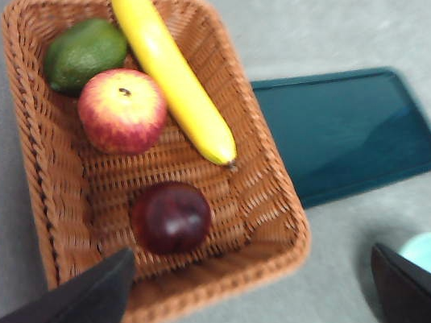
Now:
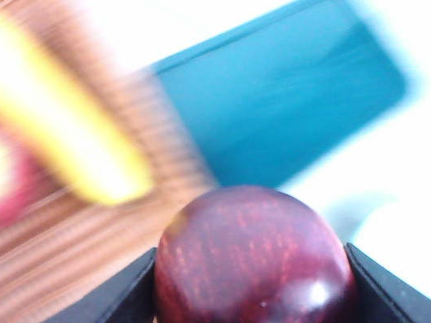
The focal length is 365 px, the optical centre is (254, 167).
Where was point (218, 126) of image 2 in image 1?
[295, 142]
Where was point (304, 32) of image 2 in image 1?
[371, 97]
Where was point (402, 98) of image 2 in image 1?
out of view
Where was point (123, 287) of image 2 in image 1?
on the gripper
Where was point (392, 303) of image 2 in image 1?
on the gripper
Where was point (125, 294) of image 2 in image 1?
on the gripper
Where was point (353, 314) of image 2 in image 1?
on the gripper
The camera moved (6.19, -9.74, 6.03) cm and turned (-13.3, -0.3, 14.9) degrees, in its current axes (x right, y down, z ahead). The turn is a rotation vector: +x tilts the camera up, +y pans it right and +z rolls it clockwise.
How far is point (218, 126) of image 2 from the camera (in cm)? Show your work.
Same point in image 1: (295, 142)
Lens distortion: small
Corrected for the turn = (295, 142) rotated by (13.3, 0.3, -14.9) degrees = (279, 44)
Disparity in y = 44 − 126 = -82 px
Pixels from centre = 44 − 167 = -123 px
Depth = (focal length × move down − pixels from centre × move ahead) ÷ disparity = (365 × (-9.74) − (-123) × 6.03) ÷ (-82) = (-3555.1 − (-741.69)) ÷ (-82) = -2813.41 ÷ (-82) = 34.3 cm
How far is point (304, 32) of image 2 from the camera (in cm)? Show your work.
Same point in image 1: (371, 97)
Lens distortion: small
Corrected for the turn = (371, 97) rotated by (13.3, 0.3, -14.9) degrees = (348, -28)
Disparity in y = -28 − 32 = -60 px
Pixels from centre = -28 − 167 = -195 px
Depth = (focal length × move down − pixels from centre × move ahead) ÷ disparity = (365 × (-9.74) − (-195) × 6.03) ÷ (-60) = (-3555.1 − (-1175.85)) ÷ (-60) = -2379.25 ÷ (-60) = 39.7 cm
